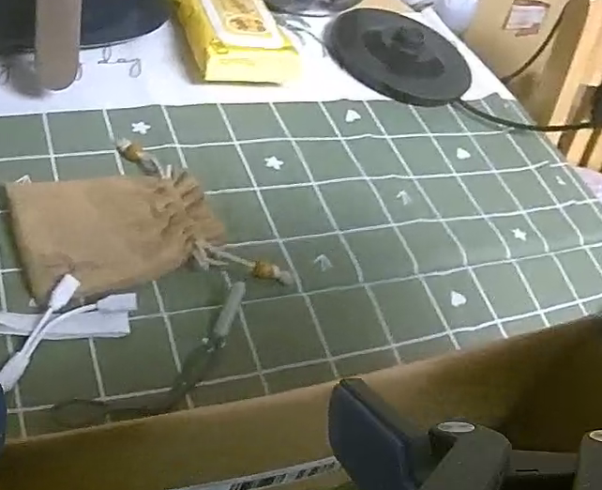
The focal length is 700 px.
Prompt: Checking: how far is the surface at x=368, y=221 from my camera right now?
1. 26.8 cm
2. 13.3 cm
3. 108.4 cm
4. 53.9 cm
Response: 4

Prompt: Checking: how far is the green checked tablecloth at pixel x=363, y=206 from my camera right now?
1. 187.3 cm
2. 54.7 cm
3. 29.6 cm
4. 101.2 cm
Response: 2

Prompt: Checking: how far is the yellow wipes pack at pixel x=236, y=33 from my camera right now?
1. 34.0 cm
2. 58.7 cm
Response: 2

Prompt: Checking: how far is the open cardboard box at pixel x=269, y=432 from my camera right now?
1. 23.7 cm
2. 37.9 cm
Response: 1

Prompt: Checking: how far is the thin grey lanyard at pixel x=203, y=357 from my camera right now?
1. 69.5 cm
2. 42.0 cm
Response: 2

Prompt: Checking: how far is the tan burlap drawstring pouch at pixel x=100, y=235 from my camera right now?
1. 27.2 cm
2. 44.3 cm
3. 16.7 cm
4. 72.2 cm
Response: 2

